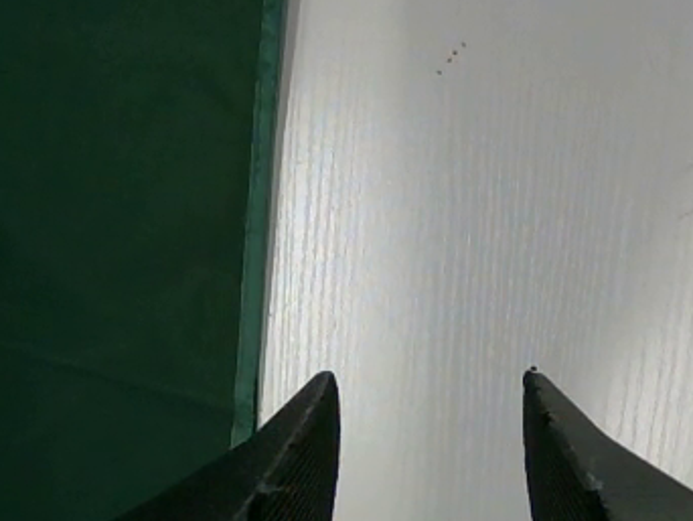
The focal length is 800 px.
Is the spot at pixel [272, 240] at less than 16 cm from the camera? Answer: No
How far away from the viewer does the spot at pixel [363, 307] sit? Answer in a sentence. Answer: The depth of the spot at pixel [363, 307] is 29.7 cm.
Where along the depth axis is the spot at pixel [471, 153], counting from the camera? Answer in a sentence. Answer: The distance between the lens and the spot at pixel [471, 153] is 27.0 cm.
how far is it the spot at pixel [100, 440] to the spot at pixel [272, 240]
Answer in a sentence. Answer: The distance of the spot at pixel [100, 440] from the spot at pixel [272, 240] is about 12.2 cm.
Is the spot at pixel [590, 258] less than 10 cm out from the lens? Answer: No
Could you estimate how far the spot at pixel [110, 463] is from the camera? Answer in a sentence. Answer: In camera coordinates, the spot at pixel [110, 463] has a depth of 34.9 cm.
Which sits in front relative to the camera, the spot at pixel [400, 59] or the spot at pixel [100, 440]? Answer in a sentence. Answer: Of the spot at pixel [100, 440] and the spot at pixel [400, 59], the one nearer the lens is the spot at pixel [400, 59].
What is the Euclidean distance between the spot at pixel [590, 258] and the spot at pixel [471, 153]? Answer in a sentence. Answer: As the crow flies, the spot at pixel [590, 258] to the spot at pixel [471, 153] is 5.5 cm.
